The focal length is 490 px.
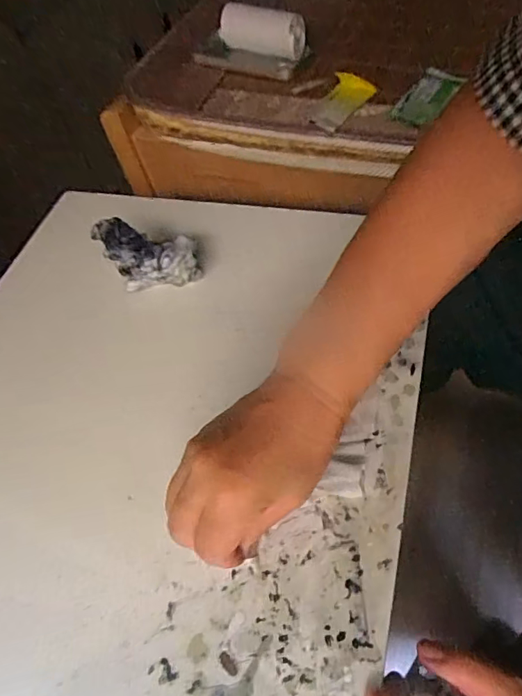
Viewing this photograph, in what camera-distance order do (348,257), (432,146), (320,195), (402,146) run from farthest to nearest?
(320,195), (402,146), (348,257), (432,146)

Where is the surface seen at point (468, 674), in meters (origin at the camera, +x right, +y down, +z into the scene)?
(0.112, 0.177, 0.230)

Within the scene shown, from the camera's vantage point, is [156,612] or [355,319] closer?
[355,319]

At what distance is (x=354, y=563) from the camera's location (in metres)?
0.28

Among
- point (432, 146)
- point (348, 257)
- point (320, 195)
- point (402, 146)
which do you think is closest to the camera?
point (432, 146)

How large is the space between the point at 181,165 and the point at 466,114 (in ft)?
1.61

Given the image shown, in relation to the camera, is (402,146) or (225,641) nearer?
(225,641)

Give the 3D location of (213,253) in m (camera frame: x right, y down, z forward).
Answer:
(-0.038, -0.084, 0.480)

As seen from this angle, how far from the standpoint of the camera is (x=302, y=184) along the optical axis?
0.62 meters

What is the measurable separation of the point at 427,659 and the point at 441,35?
0.67m

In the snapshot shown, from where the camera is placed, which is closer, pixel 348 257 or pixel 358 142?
pixel 348 257

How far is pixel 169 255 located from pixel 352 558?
11.48 inches

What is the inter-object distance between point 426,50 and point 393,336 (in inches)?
20.17

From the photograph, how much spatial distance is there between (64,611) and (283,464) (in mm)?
174

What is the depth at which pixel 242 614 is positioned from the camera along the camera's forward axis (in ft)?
0.92

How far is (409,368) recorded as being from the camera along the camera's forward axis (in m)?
0.36

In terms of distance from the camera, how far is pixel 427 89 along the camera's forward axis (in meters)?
0.55

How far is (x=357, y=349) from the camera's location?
270 millimetres

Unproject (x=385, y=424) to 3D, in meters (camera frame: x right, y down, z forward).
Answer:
(0.093, 0.057, 0.338)

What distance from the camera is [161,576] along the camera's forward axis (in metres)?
0.31

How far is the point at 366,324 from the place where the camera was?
0.880ft

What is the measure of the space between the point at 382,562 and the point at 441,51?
619 millimetres

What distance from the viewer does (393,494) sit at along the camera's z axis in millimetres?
305
